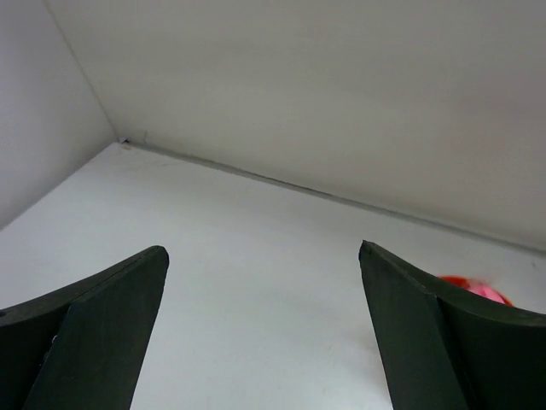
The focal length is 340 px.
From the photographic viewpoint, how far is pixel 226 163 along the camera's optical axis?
0.812 meters

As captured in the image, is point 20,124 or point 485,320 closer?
point 485,320

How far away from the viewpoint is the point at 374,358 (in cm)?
47.4

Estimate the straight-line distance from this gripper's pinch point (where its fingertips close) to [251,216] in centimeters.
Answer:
53.2

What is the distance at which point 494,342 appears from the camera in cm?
5.8

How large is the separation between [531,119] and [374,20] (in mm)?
254

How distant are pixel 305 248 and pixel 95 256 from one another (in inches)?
15.60

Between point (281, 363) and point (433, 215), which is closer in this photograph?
point (281, 363)

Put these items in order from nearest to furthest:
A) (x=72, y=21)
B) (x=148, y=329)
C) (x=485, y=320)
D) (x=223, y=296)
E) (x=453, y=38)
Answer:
(x=485, y=320)
(x=148, y=329)
(x=453, y=38)
(x=223, y=296)
(x=72, y=21)

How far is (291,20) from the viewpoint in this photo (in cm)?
50.9

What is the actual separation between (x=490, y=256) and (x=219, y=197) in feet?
1.719

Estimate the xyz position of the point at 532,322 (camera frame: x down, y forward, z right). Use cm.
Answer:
(2.1, 6.1, 4.7)

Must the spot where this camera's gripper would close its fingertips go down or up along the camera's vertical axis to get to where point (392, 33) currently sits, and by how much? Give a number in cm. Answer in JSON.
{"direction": "up", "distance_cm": 25.8}

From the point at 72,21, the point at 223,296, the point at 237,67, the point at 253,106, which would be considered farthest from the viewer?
the point at 72,21

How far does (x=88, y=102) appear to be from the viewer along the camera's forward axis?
849 millimetres

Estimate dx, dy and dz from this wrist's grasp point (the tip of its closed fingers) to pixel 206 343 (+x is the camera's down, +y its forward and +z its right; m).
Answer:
(0.186, 0.356, -0.097)

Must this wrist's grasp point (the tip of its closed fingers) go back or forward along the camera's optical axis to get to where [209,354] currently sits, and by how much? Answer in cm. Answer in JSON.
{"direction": "forward", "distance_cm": 34.6}

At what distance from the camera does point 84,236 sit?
673mm

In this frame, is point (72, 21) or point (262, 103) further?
point (72, 21)

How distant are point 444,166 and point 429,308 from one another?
1.808 ft

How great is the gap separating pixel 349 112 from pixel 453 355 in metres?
0.544

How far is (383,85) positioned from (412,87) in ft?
0.139

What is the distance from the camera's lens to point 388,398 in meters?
0.438

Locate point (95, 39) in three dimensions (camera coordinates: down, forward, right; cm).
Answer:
(-36.2, 72.0, -38.6)

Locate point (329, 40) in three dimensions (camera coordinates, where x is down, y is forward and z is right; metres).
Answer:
(-0.250, 0.503, 0.083)

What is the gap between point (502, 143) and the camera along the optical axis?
49.6 centimetres

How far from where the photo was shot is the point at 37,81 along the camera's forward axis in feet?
2.402
